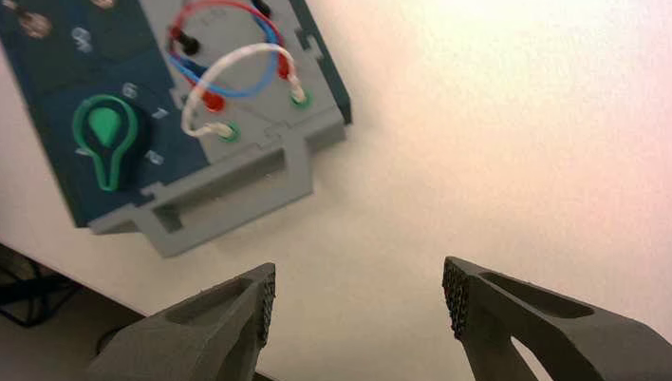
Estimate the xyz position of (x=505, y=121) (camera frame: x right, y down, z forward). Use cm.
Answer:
(15.1, -6.1, 35.8)

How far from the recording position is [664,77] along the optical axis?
35.1cm

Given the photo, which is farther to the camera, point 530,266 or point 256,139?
point 530,266

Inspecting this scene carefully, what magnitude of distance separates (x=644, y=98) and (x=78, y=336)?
2.528ft

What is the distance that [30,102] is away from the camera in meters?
0.30

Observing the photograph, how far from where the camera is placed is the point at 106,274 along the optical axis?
1.226 ft

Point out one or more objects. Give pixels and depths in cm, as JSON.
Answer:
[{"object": "bottom switch", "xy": [33, 24], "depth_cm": 30.3}]

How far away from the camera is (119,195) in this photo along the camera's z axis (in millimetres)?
288

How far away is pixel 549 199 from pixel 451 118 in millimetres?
111

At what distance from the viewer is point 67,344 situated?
0.58 m

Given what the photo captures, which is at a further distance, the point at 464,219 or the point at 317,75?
the point at 464,219

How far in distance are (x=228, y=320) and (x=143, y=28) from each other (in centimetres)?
28.0

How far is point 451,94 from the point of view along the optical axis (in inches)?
14.26

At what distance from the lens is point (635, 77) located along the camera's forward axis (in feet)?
1.16

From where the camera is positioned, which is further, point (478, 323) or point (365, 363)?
point (365, 363)

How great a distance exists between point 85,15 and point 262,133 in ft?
0.53

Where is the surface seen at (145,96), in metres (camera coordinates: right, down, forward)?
(-0.137, -0.068, 0.293)

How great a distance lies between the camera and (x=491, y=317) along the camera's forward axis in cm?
10.9
